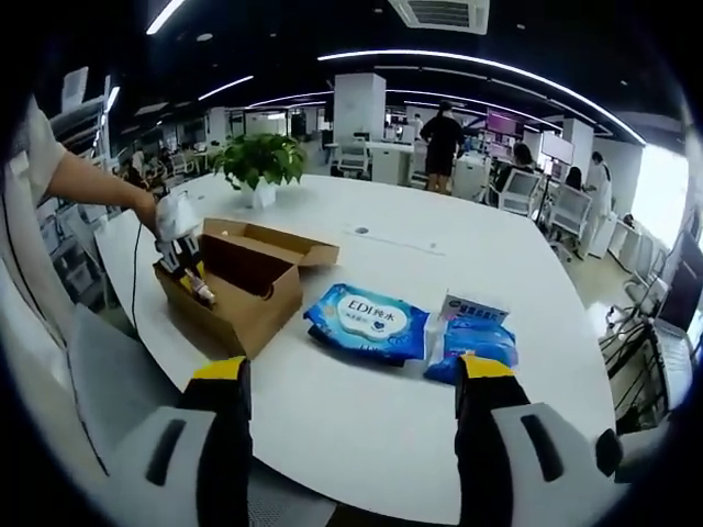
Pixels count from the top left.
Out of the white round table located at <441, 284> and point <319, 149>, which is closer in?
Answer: the white round table located at <441, 284>
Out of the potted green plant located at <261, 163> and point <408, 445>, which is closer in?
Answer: point <408, 445>
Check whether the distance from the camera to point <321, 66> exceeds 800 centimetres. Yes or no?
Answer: no
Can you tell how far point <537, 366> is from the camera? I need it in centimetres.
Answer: 27.4 centimetres
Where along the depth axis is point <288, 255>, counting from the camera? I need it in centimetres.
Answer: 49.7 centimetres
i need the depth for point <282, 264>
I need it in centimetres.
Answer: 38.1 centimetres
